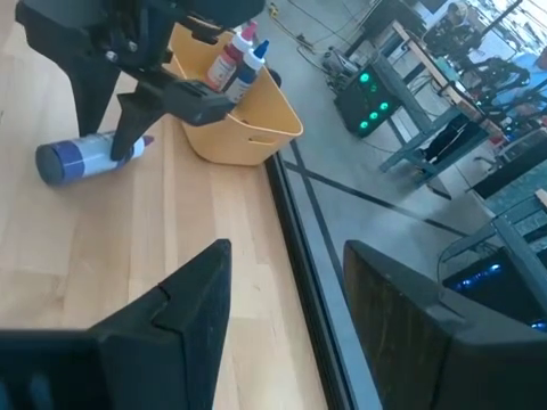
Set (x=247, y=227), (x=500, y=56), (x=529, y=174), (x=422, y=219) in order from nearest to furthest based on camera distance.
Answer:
(x=247, y=227) → (x=422, y=219) → (x=500, y=56) → (x=529, y=174)

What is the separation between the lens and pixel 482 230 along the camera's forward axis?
8.570 ft

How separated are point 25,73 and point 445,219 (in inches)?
137.50

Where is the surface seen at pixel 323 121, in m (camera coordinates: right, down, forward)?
(0.394, -0.680, 3.030)

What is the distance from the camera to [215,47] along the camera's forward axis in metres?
0.514

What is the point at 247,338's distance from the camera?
329 millimetres

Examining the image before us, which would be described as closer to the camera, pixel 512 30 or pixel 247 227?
pixel 247 227

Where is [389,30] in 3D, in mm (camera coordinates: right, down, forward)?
(1096, -1671, 3579)

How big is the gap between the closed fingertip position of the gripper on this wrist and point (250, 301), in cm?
25.9

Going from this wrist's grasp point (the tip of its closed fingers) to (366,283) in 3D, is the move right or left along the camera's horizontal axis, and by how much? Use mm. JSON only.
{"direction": "right", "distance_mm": 19}

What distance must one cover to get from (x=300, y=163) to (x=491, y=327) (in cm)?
231.7

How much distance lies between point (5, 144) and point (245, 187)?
0.835 feet

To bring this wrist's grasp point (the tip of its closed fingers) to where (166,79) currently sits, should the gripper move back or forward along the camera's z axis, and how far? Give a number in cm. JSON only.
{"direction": "forward", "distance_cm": 16.6}

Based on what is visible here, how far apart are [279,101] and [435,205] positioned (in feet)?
10.669

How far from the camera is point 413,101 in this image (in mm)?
3054

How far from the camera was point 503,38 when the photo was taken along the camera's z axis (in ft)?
10.937

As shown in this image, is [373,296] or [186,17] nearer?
[373,296]

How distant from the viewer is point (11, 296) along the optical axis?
0.753 ft

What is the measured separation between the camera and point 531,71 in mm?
3342

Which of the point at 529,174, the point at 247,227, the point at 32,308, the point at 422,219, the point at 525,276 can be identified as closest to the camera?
the point at 32,308

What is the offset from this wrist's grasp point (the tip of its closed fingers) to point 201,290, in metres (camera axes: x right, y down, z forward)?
(-0.018, -0.001, -0.036)

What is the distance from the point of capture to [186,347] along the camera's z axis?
6.4cm

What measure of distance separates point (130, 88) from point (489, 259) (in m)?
2.436

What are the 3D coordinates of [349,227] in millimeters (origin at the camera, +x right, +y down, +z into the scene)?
(452, 134, 2273)

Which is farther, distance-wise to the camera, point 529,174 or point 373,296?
point 529,174

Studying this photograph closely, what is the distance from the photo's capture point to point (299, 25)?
3.810 meters

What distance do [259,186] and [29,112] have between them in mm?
265
